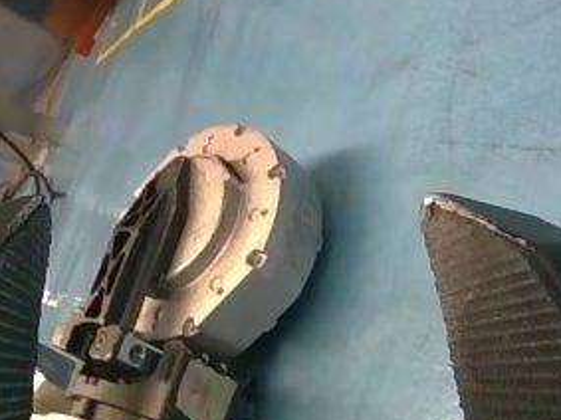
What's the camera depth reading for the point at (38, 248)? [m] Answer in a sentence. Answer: That's 0.094 metres.
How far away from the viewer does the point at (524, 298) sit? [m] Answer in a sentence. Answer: I'd estimate 0.086 metres.
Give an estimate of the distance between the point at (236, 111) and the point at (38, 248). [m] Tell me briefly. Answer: About 0.370 metres apart.
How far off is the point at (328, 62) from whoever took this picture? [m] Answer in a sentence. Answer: That's 0.373 metres.
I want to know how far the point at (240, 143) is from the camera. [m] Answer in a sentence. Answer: It's roughly 0.324 metres from the lens.
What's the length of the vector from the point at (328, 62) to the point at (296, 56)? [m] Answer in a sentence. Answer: It comes to 0.040 metres.
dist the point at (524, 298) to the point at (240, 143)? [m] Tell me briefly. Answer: Approximately 0.245 metres.
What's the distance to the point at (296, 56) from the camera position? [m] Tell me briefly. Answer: 0.409 metres, roughly.
